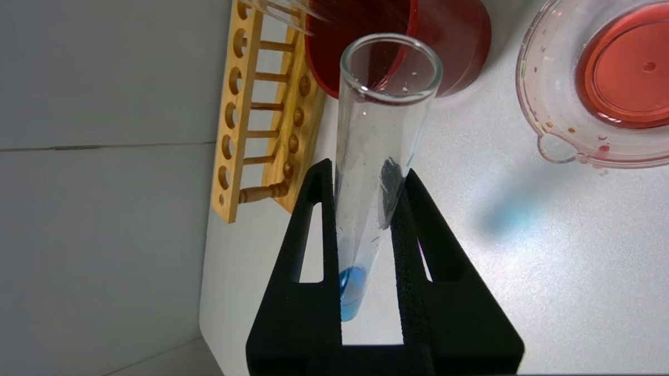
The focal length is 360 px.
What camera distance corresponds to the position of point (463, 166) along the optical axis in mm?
250

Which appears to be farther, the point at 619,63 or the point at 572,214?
the point at 572,214

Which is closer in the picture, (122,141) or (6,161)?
(6,161)

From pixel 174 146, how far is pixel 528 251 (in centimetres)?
46.1

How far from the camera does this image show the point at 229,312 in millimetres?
582

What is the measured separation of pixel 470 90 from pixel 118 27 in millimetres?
385

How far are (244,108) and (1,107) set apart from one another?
0.919 ft

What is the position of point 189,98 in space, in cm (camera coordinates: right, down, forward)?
(-19.9, -12.3, 48.9)

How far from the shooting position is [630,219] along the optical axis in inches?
7.27

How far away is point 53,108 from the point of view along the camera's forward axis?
39.3cm

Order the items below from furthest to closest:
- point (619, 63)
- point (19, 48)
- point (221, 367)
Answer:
point (221, 367)
point (19, 48)
point (619, 63)

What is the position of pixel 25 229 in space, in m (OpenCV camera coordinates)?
(-0.377, 0.050, 0.431)

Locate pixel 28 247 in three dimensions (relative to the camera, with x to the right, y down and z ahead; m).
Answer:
(-0.382, 0.074, 0.442)

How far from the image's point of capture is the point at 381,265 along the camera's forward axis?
1.045 ft

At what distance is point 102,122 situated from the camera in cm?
43.3

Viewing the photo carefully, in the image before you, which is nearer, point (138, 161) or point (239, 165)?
point (239, 165)

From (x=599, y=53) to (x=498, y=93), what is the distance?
55 millimetres

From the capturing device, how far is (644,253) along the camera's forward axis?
182mm

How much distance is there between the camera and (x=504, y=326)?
70 mm

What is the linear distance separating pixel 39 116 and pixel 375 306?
0.413 m

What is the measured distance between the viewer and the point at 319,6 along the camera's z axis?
204 millimetres

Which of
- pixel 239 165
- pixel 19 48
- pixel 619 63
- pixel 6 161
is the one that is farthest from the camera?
pixel 6 161

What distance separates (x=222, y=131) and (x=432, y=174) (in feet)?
0.609
